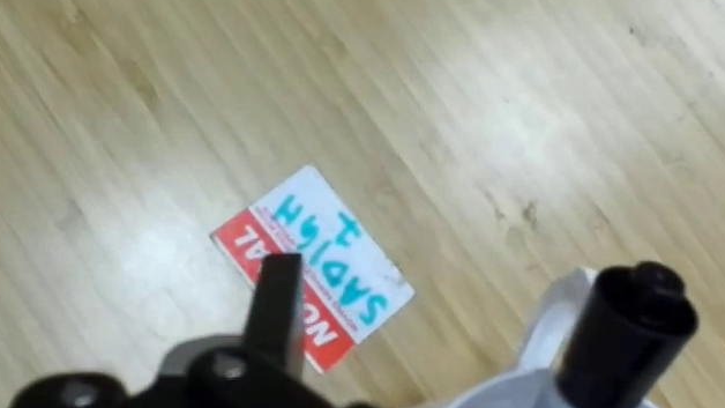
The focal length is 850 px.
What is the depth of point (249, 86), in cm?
25.3
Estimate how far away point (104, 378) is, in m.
0.112
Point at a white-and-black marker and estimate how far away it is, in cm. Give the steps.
Position in the image: (638, 318)
Edge pixels: (563, 358), (642, 398)
Span in the image = sqrt((642 - 563)^2 + (398 - 358)^2) = 89 px
True span: about 1.4 cm
Depth = focal length * true span / span in the image = 850 * 1.4 / 89 = 13.4 cm
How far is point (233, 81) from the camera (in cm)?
25.2
